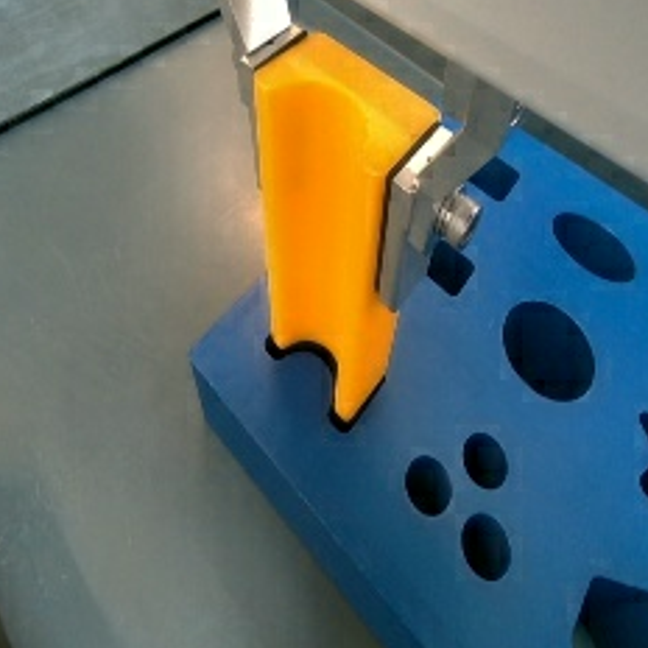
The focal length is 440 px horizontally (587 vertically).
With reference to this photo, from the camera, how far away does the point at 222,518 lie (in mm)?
217

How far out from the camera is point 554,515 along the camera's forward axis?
176 mm

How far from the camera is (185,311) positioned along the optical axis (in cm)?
26.9

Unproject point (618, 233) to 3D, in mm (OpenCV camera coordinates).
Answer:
(167, -39, 248)

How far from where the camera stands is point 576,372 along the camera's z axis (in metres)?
0.221

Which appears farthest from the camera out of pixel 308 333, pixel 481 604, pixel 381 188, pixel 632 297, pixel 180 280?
pixel 180 280

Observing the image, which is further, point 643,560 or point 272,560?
point 272,560

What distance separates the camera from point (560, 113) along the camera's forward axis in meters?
0.070

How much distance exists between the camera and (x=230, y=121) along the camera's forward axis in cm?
35.4

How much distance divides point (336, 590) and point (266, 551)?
36mm

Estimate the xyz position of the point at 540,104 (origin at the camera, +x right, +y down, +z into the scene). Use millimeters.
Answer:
(36, -27, 72)

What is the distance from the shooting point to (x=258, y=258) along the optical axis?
0.955 feet

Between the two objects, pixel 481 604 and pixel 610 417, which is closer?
pixel 481 604

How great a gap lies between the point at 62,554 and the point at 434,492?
176 mm

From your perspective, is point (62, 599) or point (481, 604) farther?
point (62, 599)

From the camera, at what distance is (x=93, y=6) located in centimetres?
36.3

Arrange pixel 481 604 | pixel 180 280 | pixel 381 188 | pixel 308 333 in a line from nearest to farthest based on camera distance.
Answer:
pixel 381 188 → pixel 481 604 → pixel 308 333 → pixel 180 280

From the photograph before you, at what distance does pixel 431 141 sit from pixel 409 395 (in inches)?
4.12

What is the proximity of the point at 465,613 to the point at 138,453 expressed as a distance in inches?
6.56

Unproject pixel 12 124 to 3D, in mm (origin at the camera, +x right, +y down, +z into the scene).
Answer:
(-250, -120, 337)

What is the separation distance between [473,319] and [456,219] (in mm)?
118

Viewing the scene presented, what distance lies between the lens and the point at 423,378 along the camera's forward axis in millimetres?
201

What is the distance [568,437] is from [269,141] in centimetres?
15.8
